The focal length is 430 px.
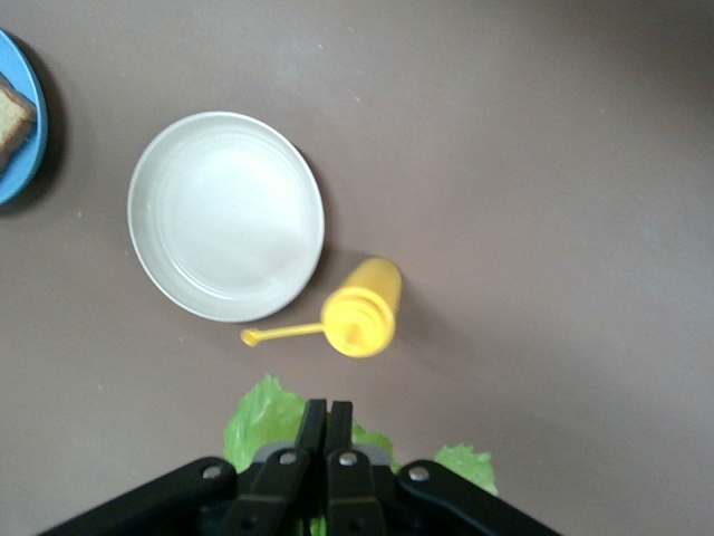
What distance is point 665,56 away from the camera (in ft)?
1.164

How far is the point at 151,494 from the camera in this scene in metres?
0.102

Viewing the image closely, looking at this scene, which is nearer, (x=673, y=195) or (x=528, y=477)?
(x=673, y=195)

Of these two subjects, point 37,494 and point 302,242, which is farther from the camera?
point 37,494

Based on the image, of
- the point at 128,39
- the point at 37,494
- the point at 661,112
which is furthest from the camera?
the point at 37,494

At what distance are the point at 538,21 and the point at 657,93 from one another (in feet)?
0.384

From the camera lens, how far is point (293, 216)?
16.46 inches

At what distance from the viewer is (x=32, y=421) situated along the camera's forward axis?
51.7 cm

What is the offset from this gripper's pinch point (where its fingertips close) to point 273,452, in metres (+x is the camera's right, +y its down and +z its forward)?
(-0.014, -0.008, -0.042)

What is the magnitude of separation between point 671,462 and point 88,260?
2.063 ft

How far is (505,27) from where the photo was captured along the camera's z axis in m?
0.369

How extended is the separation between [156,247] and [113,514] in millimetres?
382

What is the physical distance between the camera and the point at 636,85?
1.186 ft

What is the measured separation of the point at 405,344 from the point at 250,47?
321 mm

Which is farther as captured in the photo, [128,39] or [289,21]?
[128,39]

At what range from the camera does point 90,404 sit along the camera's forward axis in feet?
1.643

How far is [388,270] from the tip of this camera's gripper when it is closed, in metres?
0.230

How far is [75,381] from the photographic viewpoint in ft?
1.635

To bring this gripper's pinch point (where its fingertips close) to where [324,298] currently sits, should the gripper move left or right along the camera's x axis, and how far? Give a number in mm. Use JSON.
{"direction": "left", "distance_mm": 25}

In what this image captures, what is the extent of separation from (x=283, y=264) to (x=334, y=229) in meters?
0.061

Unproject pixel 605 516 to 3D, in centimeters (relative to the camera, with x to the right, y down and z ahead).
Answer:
(24.6, 24.7, 42.8)

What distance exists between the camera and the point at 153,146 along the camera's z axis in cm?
40.6

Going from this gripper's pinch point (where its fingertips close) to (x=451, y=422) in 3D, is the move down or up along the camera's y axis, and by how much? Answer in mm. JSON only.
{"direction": "down", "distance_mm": 95}

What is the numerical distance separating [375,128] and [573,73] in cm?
17.6

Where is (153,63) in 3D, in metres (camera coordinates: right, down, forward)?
(-0.203, -0.204, 0.421)

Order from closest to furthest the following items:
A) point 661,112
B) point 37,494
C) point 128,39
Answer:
point 661,112 → point 128,39 → point 37,494

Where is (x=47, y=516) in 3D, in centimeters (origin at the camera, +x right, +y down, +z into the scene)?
(-39.2, 30.9, 53.8)
